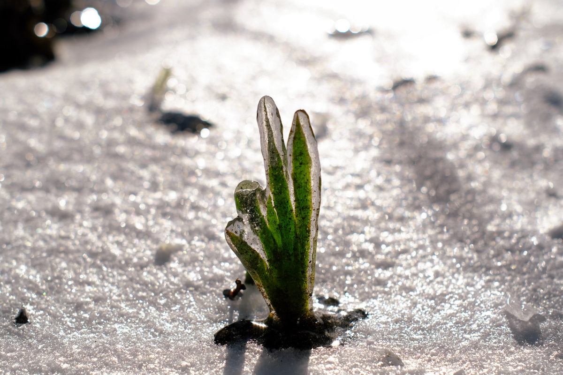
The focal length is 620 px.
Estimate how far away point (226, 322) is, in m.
0.227
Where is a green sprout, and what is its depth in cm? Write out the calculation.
Location: (280, 217)
Edges: (272, 99), (280, 326)
Apparent size = sqrt((280 - 272)^2 + (326 - 99)^2) = 227 px
True size ≈ 7.8 cm
Distance = focal length * true size / apparent size = 620 * 7.8 / 227 = 21.3 cm
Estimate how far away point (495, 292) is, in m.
0.238
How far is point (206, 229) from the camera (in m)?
0.277
